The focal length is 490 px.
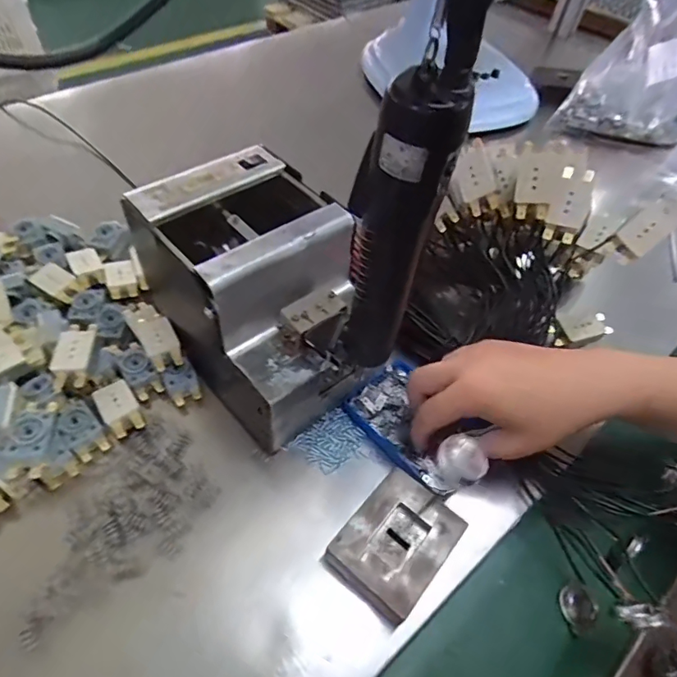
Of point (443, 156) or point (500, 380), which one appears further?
point (500, 380)

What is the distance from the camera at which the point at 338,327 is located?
0.362m

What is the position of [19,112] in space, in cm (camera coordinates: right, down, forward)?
(-45.5, -32.2, 68.9)

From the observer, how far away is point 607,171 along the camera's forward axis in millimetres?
755

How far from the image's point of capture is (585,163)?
79.4cm

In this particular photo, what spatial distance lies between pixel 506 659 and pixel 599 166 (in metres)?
0.718

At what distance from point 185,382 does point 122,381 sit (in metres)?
0.050

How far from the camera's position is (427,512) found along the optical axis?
0.344 meters

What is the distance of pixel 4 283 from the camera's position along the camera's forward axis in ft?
1.478

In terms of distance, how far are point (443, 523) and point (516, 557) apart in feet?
0.260

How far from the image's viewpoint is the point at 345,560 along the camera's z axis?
319 mm

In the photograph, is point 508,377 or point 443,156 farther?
point 508,377

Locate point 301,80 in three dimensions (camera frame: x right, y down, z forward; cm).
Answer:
(-3.2, -22.5, 42.6)

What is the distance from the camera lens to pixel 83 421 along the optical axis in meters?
0.377

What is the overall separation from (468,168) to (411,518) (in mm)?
280

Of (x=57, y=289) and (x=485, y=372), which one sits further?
(x=57, y=289)

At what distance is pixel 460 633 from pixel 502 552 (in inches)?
2.86

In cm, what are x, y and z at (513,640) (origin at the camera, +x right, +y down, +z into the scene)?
(13.2, 22.9, 37.2)

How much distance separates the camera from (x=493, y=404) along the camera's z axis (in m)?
0.345

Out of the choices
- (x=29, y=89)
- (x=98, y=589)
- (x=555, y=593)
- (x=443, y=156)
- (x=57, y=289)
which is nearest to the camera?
(x=443, y=156)

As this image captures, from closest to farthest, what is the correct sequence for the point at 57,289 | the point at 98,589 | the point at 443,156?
1. the point at 443,156
2. the point at 98,589
3. the point at 57,289

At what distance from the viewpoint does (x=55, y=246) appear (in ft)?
1.623

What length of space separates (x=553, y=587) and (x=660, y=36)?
2.825 feet
